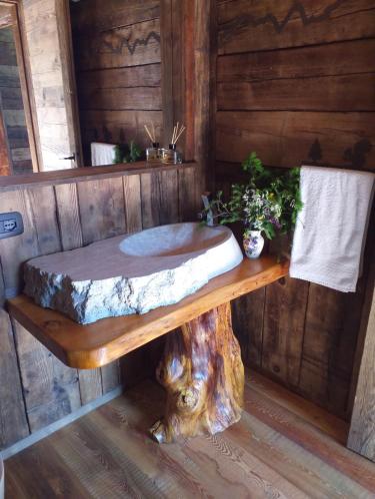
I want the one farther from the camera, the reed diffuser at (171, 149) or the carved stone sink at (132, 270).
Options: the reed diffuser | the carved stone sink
the reed diffuser
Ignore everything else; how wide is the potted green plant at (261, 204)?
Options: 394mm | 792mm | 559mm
394mm
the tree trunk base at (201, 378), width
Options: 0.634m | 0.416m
0.416m
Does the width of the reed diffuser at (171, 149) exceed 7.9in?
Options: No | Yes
No
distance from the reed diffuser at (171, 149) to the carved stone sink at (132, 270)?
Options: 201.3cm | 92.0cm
92.0cm
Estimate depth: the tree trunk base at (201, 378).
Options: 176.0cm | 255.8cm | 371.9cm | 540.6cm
255.8cm
